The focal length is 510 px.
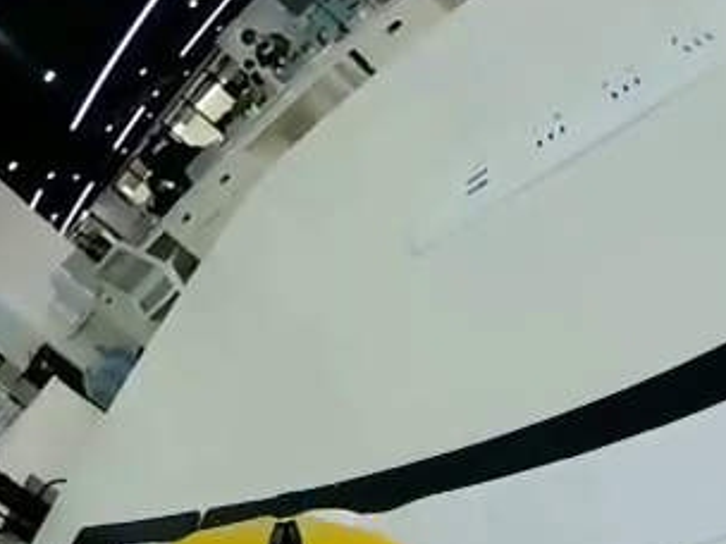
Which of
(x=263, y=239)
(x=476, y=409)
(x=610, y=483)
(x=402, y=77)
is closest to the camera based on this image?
(x=610, y=483)

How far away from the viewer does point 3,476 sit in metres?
0.429

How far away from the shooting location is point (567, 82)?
9.52 inches

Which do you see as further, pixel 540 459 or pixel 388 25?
pixel 388 25

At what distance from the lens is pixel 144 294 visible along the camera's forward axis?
3052 millimetres

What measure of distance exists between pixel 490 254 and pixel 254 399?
0.140 metres

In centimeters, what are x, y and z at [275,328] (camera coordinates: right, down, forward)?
(-5.2, 3.4, 30.1)

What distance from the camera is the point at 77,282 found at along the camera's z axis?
3.234 metres

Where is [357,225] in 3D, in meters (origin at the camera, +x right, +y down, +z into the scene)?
(-0.003, -0.030, 0.326)

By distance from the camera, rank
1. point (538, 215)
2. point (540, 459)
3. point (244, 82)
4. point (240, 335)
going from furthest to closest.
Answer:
point (244, 82), point (240, 335), point (538, 215), point (540, 459)

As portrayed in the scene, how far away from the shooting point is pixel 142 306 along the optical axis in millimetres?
3112

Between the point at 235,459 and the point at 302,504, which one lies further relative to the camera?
the point at 235,459

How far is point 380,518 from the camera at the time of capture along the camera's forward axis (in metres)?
0.118

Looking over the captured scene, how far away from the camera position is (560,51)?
0.279m

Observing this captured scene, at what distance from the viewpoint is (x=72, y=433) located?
5.105 feet

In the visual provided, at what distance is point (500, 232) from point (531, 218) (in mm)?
15

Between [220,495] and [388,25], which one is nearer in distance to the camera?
[220,495]

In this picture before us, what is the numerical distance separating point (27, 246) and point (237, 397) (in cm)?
453.0

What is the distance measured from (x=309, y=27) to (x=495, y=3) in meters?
5.125

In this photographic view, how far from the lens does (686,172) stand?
134mm

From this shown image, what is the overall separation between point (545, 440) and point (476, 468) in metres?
0.020

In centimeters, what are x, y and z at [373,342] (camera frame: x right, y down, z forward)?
(0.5, 2.9, 20.6)

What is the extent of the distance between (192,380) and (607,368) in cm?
30.7
